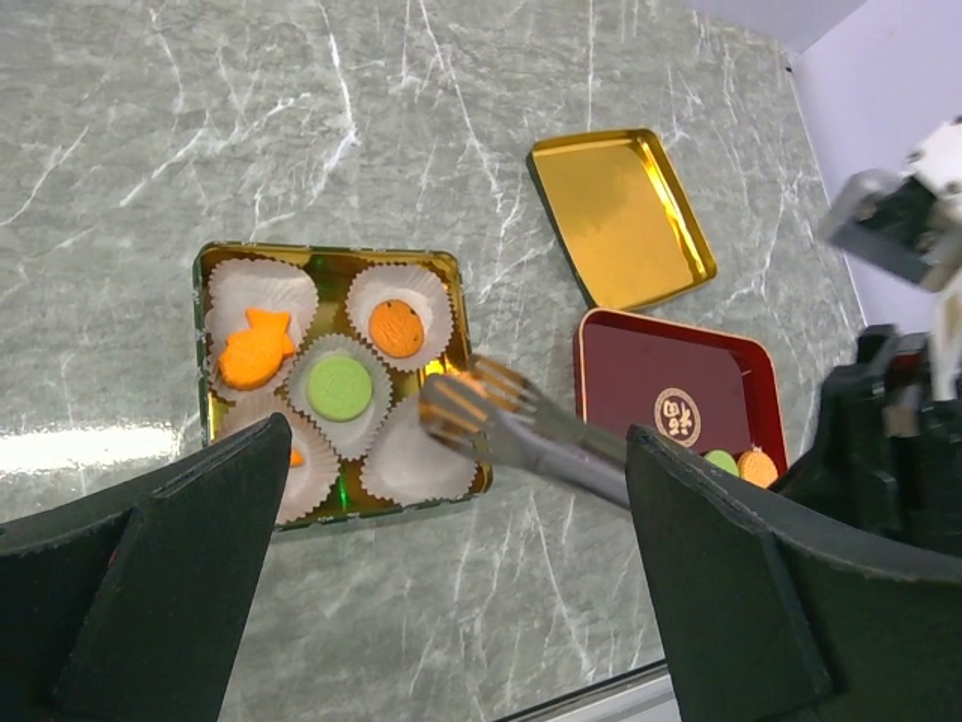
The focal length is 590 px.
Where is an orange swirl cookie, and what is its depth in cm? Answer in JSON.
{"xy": [396, 330], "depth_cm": 42.2}
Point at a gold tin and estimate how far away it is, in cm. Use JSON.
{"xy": [609, 188], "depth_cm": 58.0}
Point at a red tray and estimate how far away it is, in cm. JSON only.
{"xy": [699, 384], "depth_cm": 56.0}
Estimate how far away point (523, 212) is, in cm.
52.3
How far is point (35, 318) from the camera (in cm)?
33.9
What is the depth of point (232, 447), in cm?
11.9
